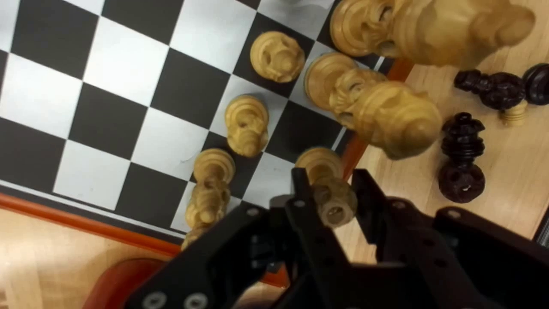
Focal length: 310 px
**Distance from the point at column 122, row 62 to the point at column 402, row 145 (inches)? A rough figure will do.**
7

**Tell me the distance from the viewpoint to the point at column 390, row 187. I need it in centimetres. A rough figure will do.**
27

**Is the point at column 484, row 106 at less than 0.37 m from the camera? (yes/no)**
yes

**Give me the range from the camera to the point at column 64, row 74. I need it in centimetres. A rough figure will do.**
19

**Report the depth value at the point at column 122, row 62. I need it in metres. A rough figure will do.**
0.19

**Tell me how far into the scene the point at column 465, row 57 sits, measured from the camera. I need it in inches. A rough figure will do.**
4

